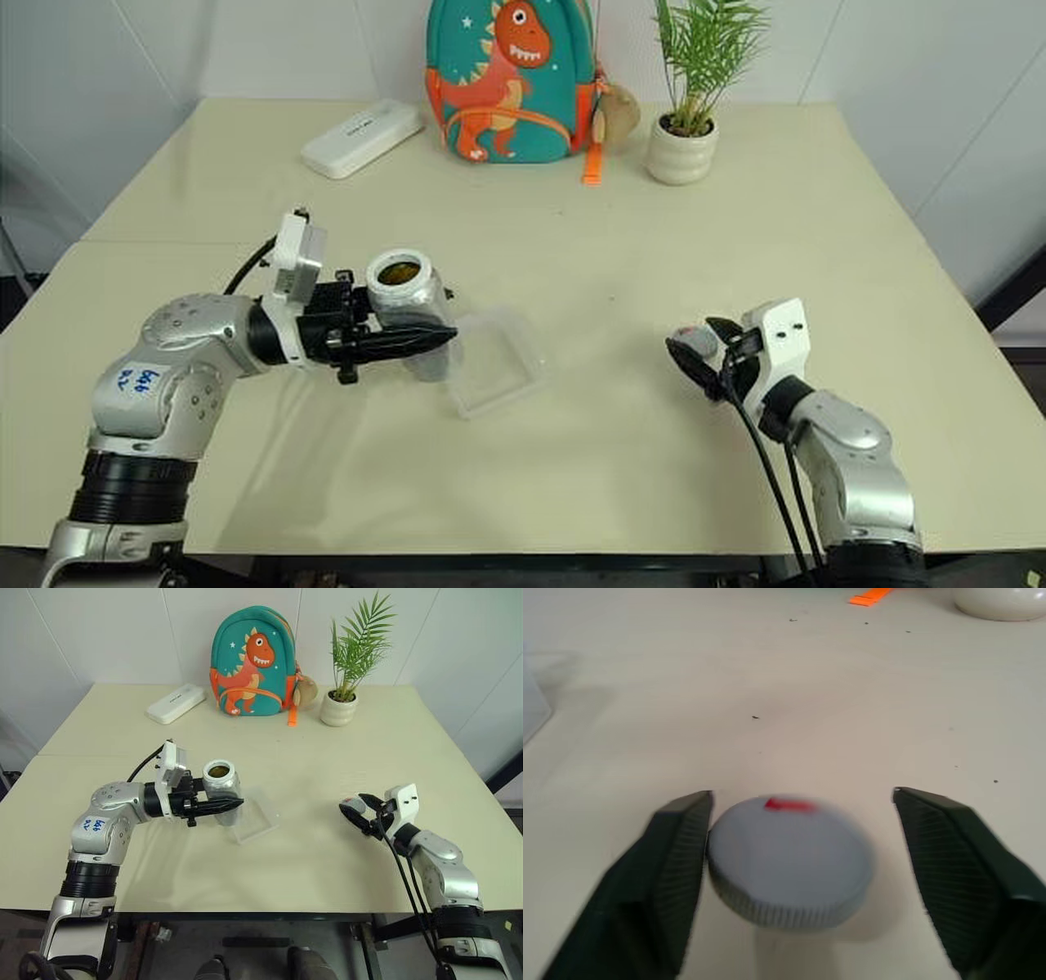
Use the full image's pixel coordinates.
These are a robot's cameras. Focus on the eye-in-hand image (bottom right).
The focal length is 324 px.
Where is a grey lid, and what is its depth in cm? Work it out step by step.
Position in the image: (789, 861)
Opposite edges: (709, 863), (873, 863)
Apparent span = 873 - 709 = 164 px
True span: about 4.4 cm
Depth = focal length * true span / apparent span = 324 * 4.4 / 164 = 8.7 cm
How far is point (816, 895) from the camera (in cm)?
7.6
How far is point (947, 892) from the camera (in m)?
0.07
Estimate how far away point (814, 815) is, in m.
0.10
